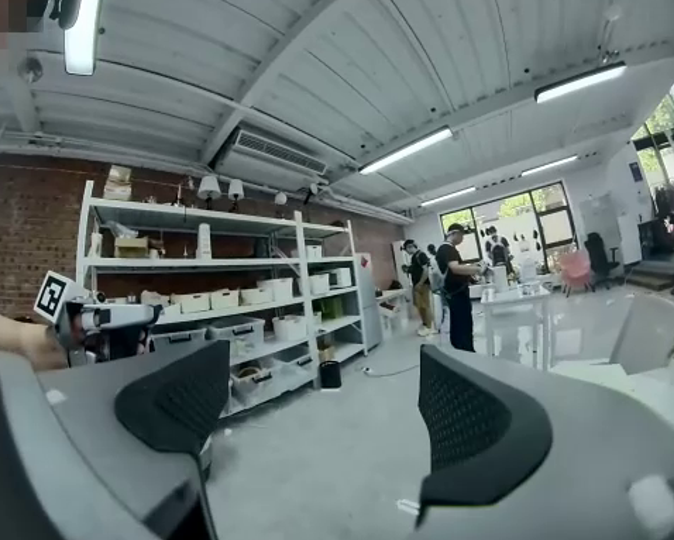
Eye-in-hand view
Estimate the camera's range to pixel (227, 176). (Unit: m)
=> The depth is 2.349 m.
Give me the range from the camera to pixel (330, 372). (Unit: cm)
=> 227.1 cm.
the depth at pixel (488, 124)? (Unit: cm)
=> 224.2 cm.
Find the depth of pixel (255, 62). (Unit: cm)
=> 115.0 cm, roughly.
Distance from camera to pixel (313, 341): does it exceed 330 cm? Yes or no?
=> No
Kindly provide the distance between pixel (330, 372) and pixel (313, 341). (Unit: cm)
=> Somewhere around 38.8 cm.
